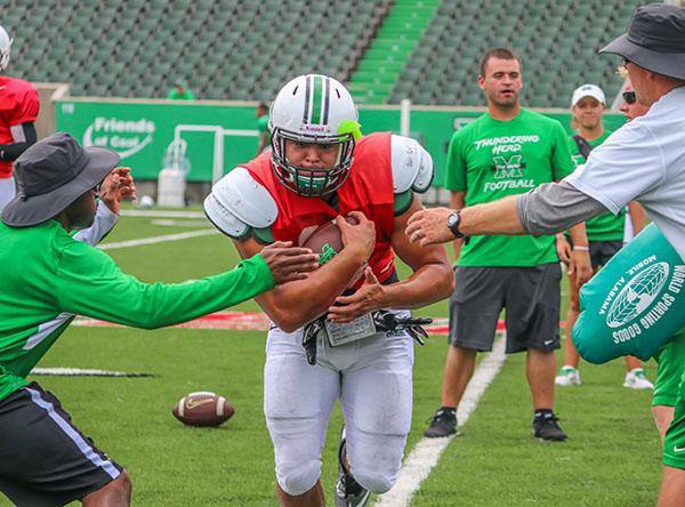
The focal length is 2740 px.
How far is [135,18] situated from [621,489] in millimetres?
46768

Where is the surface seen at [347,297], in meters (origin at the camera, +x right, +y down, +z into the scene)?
(0.02, 0.14, 9.02)

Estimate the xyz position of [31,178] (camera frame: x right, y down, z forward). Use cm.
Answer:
(-91, -22, 803)

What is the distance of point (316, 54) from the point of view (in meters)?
53.9

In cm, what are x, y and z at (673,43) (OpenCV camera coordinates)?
(96, -61, 795)

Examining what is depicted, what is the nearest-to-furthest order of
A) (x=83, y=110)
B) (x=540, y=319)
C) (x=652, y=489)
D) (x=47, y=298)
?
1. (x=47, y=298)
2. (x=652, y=489)
3. (x=540, y=319)
4. (x=83, y=110)

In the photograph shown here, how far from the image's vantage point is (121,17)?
2292 inches

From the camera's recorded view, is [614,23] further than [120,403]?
Yes

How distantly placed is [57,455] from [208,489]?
149 inches

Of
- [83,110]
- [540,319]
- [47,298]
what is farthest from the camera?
[83,110]

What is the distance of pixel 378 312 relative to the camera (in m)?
9.59

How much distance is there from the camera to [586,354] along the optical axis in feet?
29.5

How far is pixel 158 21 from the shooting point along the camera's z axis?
57750mm

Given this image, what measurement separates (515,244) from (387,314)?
4792mm

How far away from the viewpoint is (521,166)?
46.8ft

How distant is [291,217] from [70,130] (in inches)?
1599

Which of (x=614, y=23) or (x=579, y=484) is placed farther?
(x=614, y=23)

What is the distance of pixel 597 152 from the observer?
7840 millimetres

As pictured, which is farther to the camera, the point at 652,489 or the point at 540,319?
the point at 540,319

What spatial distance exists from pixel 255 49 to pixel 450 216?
47.1 meters

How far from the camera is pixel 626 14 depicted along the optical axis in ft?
170

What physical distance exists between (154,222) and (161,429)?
27593 millimetres

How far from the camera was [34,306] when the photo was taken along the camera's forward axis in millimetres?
7980
